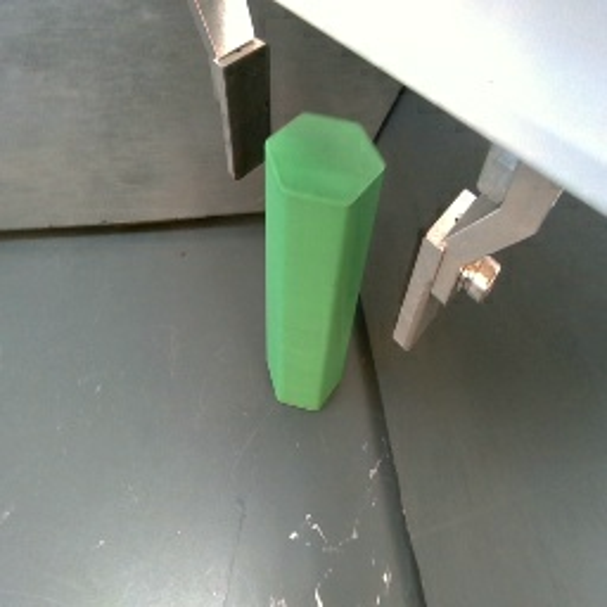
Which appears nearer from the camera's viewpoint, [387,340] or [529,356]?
[529,356]

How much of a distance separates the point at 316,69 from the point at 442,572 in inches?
8.56

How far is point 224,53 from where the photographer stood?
123 mm

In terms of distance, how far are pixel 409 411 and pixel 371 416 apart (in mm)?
24

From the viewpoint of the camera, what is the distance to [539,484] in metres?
0.128

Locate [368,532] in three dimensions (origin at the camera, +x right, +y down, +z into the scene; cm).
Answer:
(3.2, 7.5, 16.4)

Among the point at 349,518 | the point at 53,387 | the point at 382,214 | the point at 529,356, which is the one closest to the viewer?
the point at 529,356

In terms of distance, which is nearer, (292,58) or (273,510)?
(273,510)

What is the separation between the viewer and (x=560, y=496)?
0.123 metres

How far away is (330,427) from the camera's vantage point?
18.7cm

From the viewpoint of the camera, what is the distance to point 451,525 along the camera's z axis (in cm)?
14.4

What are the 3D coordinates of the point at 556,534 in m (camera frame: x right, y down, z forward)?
(0.086, 0.057, 0.121)

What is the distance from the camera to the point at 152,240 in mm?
245

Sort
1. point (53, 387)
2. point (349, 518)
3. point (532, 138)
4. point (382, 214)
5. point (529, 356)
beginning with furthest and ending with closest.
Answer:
point (382, 214), point (53, 387), point (349, 518), point (529, 356), point (532, 138)

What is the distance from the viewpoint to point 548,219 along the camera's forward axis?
6.10 inches

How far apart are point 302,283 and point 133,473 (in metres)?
0.107

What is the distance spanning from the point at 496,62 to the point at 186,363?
175 mm

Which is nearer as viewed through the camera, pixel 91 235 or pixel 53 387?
pixel 53 387

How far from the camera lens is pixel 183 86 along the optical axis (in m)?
0.232

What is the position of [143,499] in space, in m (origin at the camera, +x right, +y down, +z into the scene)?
(-0.069, 0.065, 0.167)

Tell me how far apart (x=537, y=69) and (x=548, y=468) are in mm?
108

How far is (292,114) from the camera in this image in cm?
24.1

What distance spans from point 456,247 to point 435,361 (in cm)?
7.5
